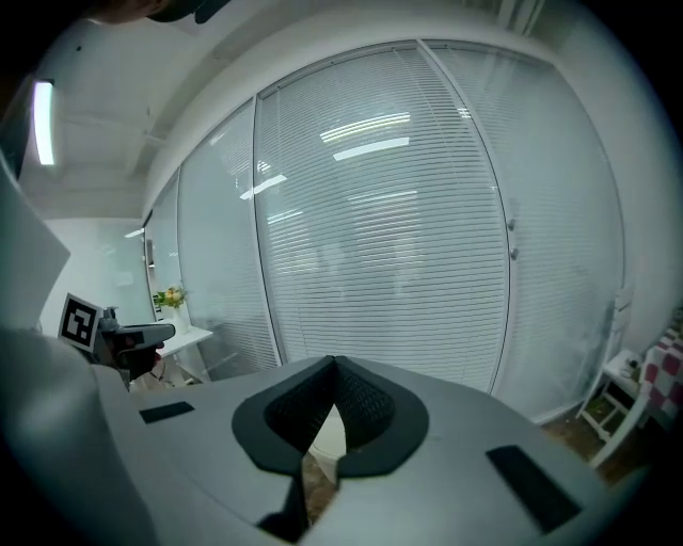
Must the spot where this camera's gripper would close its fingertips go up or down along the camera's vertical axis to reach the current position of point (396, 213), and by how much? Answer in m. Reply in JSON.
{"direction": "up", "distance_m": 0.235}

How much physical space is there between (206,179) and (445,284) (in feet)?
4.427

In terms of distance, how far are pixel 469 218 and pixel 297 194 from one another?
60.3 centimetres

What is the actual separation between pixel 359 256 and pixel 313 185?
0.317 m

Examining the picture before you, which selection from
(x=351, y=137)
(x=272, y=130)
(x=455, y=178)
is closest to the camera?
(x=455, y=178)

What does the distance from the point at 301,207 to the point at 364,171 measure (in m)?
0.264

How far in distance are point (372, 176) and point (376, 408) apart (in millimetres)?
572

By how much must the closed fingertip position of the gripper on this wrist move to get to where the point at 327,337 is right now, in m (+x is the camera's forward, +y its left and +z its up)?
(0.531, 0.059, -0.221)

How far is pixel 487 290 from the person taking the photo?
0.418 m

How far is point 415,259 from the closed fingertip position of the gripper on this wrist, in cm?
45.3

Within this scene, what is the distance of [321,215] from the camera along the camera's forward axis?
559 mm

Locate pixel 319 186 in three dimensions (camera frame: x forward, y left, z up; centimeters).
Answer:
(54.4, 8.5, 31.1)

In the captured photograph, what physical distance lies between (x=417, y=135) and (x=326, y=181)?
35.4cm

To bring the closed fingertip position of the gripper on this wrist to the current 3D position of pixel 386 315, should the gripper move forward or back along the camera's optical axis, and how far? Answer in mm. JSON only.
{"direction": "forward", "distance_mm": 436}

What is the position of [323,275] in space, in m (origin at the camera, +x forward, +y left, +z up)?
(0.594, 0.071, -0.016)

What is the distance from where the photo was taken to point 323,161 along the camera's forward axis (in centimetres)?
52.4

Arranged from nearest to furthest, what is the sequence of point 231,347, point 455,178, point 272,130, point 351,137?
point 455,178
point 351,137
point 272,130
point 231,347

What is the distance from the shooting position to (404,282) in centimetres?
50.5

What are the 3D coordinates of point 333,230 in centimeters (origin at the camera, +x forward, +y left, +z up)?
(55.4, 3.4, 14.2)

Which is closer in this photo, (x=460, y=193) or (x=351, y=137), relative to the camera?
(x=460, y=193)

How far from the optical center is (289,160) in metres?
0.565

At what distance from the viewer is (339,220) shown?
0.540 m

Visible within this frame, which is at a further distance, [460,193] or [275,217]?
[275,217]

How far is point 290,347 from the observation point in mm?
714

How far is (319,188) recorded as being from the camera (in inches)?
21.46

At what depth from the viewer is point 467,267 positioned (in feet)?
1.415

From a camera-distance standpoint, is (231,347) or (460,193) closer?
(460,193)
